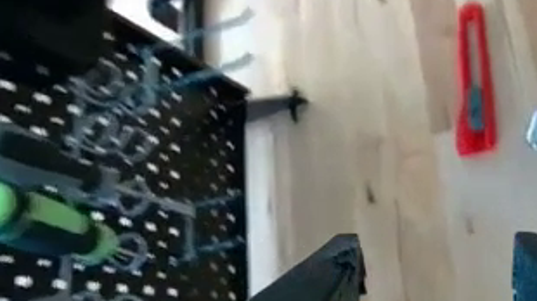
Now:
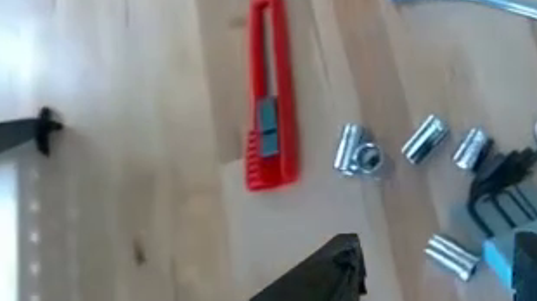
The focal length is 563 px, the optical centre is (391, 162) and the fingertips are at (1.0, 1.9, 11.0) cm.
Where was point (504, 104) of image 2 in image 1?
out of view
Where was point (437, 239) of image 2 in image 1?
out of view
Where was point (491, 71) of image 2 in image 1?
out of view
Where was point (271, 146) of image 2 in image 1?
[476, 123]
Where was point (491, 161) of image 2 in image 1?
out of view
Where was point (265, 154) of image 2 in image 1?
[473, 129]
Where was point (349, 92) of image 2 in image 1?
[535, 86]
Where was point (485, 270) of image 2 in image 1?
out of view
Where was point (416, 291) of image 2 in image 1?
out of view
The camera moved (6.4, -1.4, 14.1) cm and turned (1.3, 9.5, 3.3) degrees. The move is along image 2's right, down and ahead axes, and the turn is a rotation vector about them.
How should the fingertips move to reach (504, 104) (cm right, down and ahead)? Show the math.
Match in image 1: out of view, so can't triangulate
Depth by eye: about 31.0 cm
Right of the camera = (x - centre x) * depth / focal length = (504 - 391) * 31.0 / 563 = 6.2 cm
Down from the camera = (y - centre y) * depth / focal length = (104 - 162) * 31.0 / 563 = -3.2 cm
From the fingertips = (right, down, depth) - fingertips = (6.2, -3.2, 31.0) - (1.0, 1.9, 11.0) = (5.2, -5.1, 20.0) cm
Between the fingers? no
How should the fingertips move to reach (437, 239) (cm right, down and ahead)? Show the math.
Match in image 1: out of view, so can't triangulate
Depth by eye: about 29.4 cm
Right of the camera = (x - centre x) * depth / focal length = (437 - 391) * 29.4 / 563 = 2.4 cm
Down from the camera = (y - centre y) * depth / focal length = (239 - 162) * 29.4 / 563 = 4.0 cm
From the fingertips = (right, down, depth) - fingertips = (2.4, 4.0, 29.4) - (1.0, 1.9, 11.0) = (1.4, 2.1, 18.4) cm
Between the fingers? no
